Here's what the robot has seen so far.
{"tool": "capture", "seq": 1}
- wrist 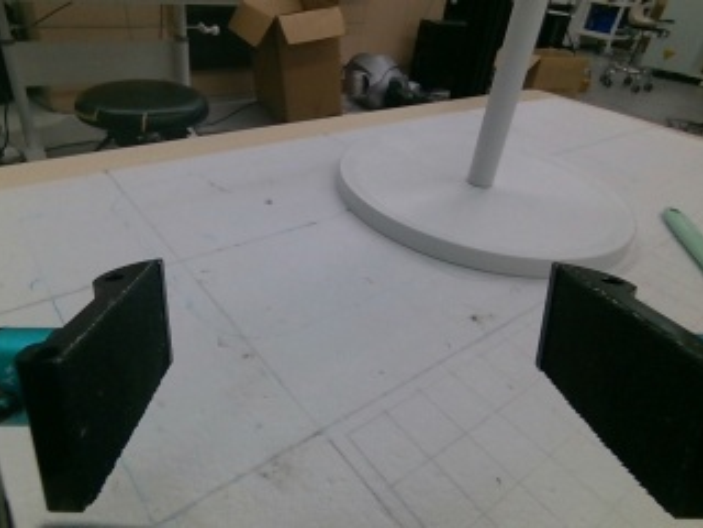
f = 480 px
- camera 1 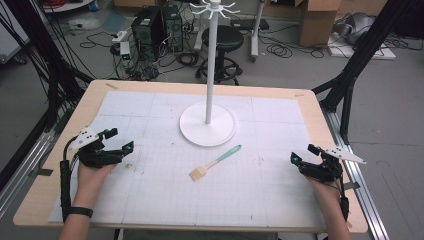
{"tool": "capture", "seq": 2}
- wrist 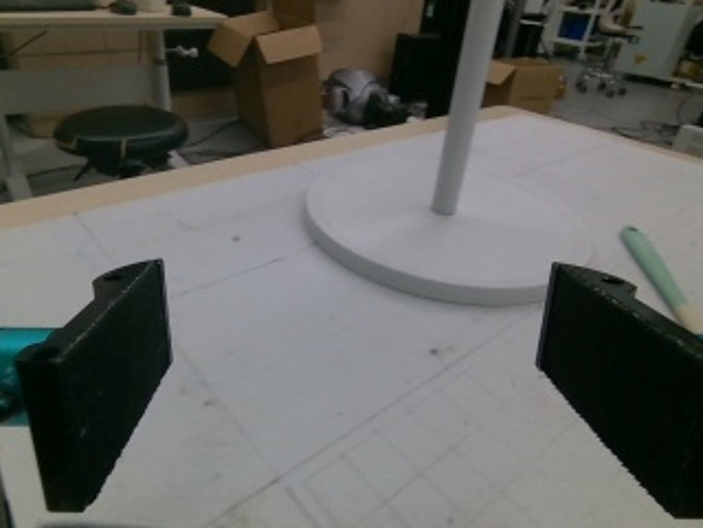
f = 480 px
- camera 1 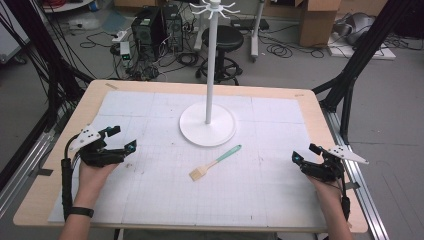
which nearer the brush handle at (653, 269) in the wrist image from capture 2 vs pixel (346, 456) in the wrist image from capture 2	pixel (346, 456) in the wrist image from capture 2
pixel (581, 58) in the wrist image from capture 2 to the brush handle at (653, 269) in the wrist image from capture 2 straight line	201.1 inches
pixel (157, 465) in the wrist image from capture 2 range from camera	6.9 inches
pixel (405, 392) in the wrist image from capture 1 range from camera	7.8 inches
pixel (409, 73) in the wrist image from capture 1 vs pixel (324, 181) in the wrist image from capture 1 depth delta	110.5 inches
